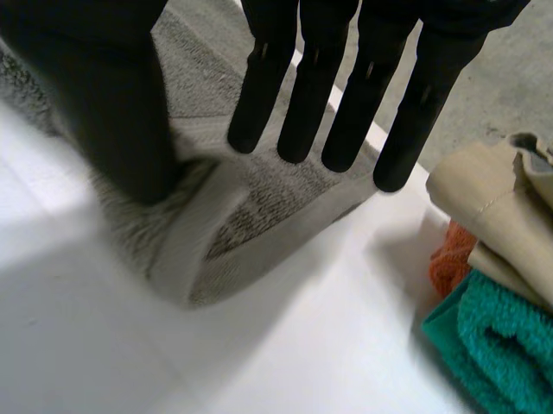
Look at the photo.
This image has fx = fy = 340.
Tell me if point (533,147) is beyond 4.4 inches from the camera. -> yes
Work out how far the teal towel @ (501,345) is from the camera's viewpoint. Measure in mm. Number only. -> 148
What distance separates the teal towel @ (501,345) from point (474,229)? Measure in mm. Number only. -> 52
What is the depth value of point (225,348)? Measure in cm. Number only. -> 13.7
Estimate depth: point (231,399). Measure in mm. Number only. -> 124
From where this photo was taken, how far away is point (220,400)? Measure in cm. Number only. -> 12.3
